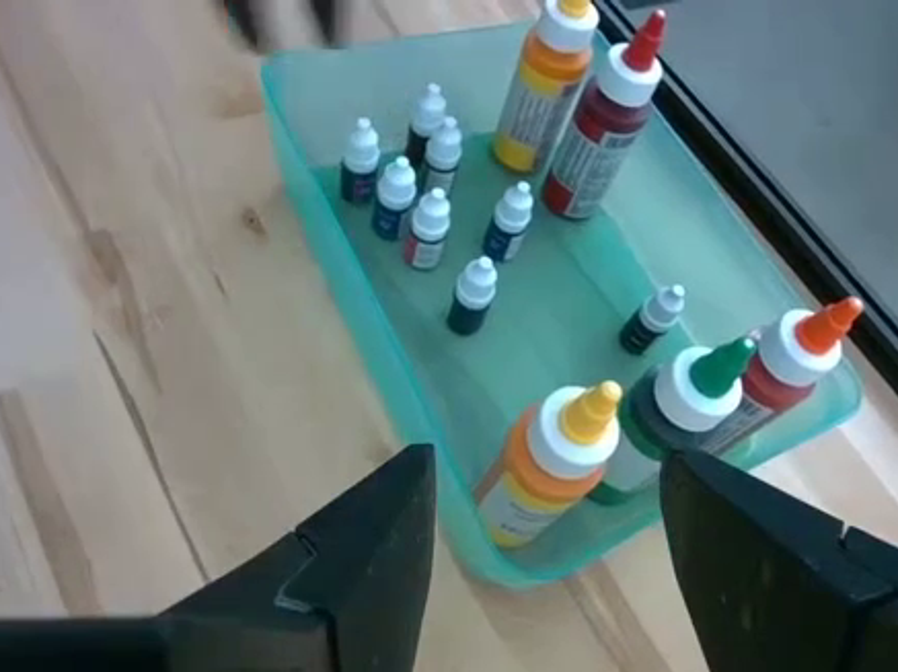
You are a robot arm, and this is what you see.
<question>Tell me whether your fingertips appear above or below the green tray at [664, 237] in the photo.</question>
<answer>Below</answer>
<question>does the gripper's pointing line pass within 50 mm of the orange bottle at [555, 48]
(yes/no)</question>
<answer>No</answer>
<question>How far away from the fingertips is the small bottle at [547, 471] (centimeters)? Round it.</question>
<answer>10 cm</answer>
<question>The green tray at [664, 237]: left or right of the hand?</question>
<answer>Right</answer>
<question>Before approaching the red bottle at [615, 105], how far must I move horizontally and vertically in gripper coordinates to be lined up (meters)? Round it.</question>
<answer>Right 0.04 m; up 0.06 m</answer>
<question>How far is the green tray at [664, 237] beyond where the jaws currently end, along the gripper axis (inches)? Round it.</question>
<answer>11 in</answer>
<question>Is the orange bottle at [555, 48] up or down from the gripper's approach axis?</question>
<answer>Up</answer>
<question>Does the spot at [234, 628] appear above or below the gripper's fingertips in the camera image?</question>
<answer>Below</answer>
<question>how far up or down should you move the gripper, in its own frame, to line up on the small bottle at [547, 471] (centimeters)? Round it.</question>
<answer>Down 5 cm</answer>
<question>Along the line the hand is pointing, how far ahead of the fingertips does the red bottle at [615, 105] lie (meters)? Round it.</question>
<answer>0.24 m</answer>
